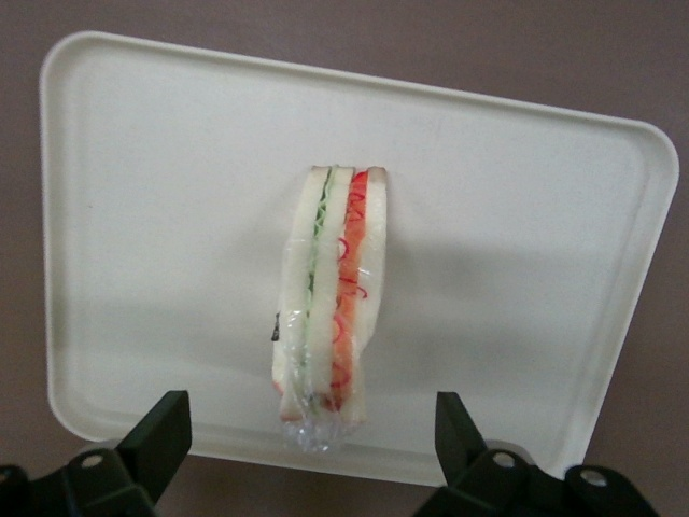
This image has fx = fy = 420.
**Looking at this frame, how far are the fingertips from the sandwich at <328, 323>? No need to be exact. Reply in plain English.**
0.04 m, roughly.

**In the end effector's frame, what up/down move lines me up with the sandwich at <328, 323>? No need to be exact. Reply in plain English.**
Shift 0.02 m up.

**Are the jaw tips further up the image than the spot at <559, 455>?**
Yes.

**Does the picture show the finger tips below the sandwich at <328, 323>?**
Yes.

